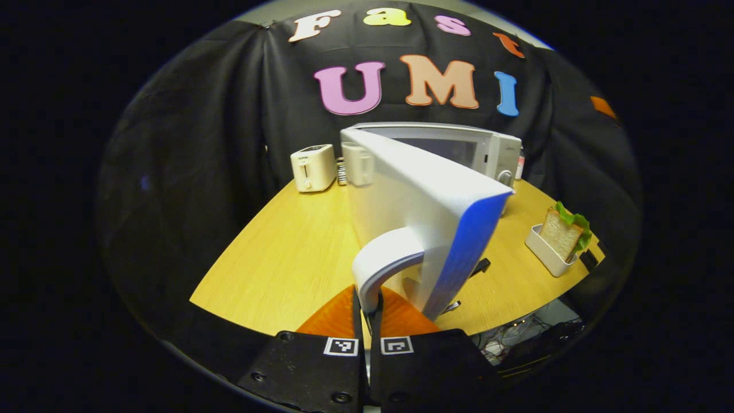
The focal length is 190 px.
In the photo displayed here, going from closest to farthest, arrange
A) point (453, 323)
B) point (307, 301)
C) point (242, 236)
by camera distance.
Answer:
1. point (453, 323)
2. point (307, 301)
3. point (242, 236)

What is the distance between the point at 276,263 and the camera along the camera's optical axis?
12.59 inches

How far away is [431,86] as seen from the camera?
1.856 ft

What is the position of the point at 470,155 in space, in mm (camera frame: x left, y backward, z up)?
(-236, -350, 142)

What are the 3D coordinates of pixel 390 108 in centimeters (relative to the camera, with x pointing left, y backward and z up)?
(-10.0, -65.3, 48.6)

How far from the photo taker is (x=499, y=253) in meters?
0.305

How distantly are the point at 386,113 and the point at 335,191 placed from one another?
435 millimetres

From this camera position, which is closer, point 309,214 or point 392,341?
point 392,341

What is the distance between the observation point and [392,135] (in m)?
0.328

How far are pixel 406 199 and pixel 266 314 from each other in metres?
0.285

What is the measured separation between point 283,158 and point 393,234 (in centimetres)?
87.2

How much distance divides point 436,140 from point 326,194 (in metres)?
0.387

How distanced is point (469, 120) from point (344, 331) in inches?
35.51

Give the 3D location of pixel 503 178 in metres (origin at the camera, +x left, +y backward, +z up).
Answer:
(-0.320, -0.336, 0.085)

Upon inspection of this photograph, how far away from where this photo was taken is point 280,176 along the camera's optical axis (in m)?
0.862

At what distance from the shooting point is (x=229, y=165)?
542mm

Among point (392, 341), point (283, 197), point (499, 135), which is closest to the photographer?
point (392, 341)

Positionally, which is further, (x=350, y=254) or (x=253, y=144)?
(x=253, y=144)

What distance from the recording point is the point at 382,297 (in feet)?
0.371

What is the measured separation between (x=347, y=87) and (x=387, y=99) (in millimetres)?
181

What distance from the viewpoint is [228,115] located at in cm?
47.7

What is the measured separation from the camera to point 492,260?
28.9 cm

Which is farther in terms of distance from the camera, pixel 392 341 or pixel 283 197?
pixel 283 197
